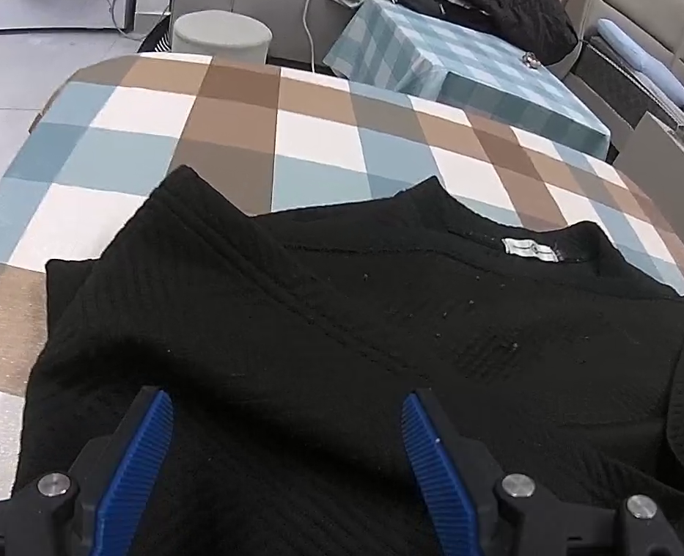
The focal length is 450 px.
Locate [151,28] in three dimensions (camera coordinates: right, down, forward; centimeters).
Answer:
(-75.2, -103.7, 152.9)

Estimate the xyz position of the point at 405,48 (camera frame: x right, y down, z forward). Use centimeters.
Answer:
(16.4, -54.7, 98.1)

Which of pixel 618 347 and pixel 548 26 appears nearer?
pixel 618 347

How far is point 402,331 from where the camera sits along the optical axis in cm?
21.2

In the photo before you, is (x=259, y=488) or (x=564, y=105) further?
(x=564, y=105)

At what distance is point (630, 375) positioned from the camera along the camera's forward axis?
0.258 m

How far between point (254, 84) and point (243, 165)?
12.2 centimetres

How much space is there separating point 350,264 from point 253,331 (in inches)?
2.98

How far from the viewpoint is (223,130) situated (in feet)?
0.997

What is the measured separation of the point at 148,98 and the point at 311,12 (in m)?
1.261

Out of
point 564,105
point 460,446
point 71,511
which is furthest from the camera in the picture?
point 564,105

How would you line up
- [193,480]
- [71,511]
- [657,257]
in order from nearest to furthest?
[71,511]
[193,480]
[657,257]

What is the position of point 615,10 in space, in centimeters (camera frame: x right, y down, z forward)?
(189.7, -175.3, 220.9)

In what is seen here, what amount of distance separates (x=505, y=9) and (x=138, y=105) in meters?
1.569

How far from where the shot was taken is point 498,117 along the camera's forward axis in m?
0.980

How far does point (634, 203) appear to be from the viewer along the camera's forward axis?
49.4 centimetres

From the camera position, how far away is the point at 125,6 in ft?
4.611

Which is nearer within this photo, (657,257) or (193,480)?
(193,480)

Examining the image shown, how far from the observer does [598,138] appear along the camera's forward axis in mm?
1049

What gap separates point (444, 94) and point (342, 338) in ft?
2.825

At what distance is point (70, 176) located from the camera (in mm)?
241

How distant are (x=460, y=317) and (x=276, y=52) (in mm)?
1475

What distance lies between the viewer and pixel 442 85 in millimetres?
894
